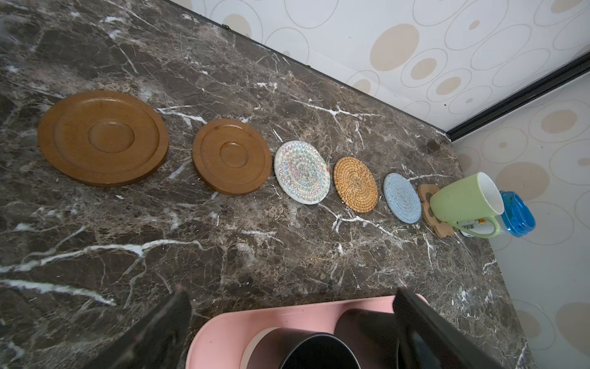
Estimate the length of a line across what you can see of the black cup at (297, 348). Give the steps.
True size ~ 8.6 cm
Edges: (254, 348), (348, 348)
Size in pixels = 348 - 254 = 94 px
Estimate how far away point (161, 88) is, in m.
0.286
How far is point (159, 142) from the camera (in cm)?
24.9
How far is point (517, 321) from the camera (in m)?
0.490
